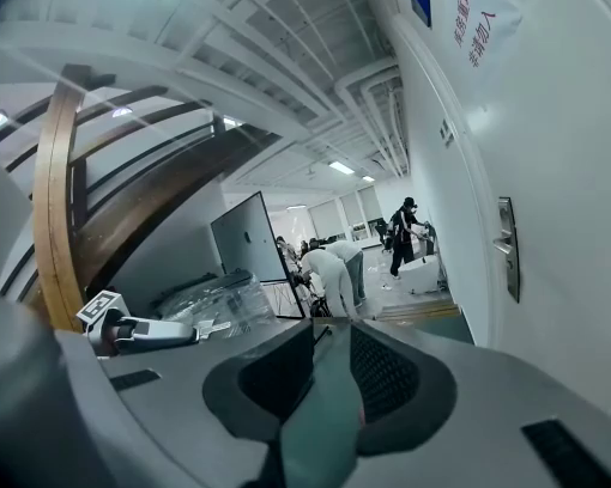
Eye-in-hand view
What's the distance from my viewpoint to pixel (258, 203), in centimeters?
The distance from the camera to pixel (258, 203) is 174.0 centimeters.
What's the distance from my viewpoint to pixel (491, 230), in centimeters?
The distance from the camera to pixel (491, 230) is 44.7 centimeters.
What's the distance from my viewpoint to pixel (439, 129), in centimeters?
The distance from the camera to pixel (439, 129) is 69.2 centimeters.
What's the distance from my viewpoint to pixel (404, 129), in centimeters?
The distance from the camera to pixel (404, 129) is 214.6 centimeters.
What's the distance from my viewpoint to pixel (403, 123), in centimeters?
The distance from the camera to pixel (403, 123) is 198.3 centimeters.
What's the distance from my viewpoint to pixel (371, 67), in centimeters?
The distance from the camera to pixel (371, 67) is 90.6 centimeters.
